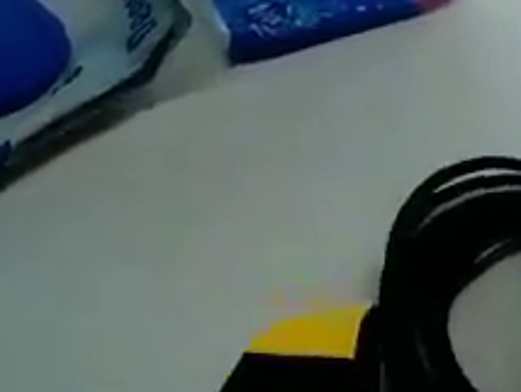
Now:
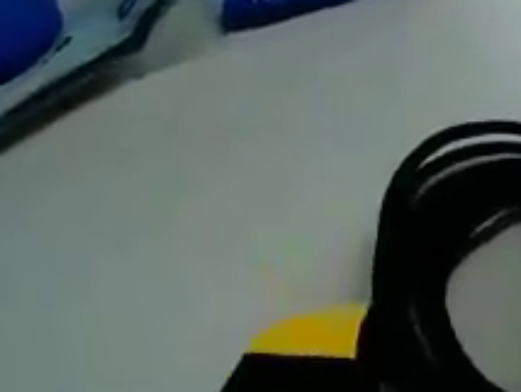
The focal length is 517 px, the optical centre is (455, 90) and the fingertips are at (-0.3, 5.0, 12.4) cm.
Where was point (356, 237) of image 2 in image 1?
[363, 265]
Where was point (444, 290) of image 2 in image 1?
[446, 316]
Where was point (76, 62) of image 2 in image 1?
[88, 94]
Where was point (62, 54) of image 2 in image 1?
[72, 86]
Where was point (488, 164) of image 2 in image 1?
[488, 196]
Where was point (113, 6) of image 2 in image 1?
[122, 37]
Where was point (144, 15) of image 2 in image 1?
[155, 49]
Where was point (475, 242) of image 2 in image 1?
[476, 270]
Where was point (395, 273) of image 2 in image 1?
[399, 297]
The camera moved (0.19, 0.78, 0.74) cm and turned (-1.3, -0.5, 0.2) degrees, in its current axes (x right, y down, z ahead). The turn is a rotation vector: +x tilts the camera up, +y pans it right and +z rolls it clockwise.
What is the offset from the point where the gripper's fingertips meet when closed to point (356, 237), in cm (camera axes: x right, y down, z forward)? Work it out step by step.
In image 1: (363, 265)
Lens distortion: too large to triangulate
Estimated depth: about 15.1 cm
Right of the camera: about -3.0 cm
Down from the camera: about 4.5 cm
Offset = (right, down, depth) - fingertips = (-3.0, 4.5, 15.1) - (-0.3, 5.0, 12.4) = (-2.7, -0.5, 2.7) cm
Is that point where the fingertips would close? no
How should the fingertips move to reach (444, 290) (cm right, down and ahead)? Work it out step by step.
In image 1: (446, 316)
Lens distortion: too large to triangulate
Estimated depth: about 13.4 cm
Right of the camera: about -0.3 cm
Down from the camera: about 5.5 cm
Offset = (right, down, depth) - fingertips = (-0.3, 5.5, 13.4) - (-0.3, 5.0, 12.4) = (0.0, 0.5, 1.0) cm
Is that point where the fingertips would close? maybe
